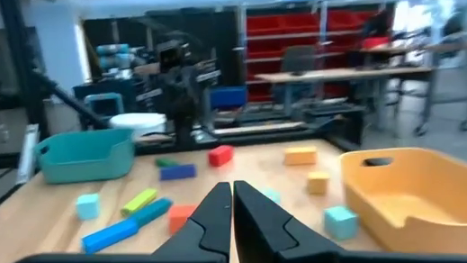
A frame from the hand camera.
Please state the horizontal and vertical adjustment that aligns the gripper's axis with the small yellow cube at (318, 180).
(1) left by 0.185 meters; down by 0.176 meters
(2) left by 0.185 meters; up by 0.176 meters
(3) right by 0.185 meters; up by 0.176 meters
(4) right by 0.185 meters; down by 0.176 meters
(4)
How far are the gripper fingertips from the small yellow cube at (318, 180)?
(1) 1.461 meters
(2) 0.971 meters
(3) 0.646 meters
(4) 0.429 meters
(4)
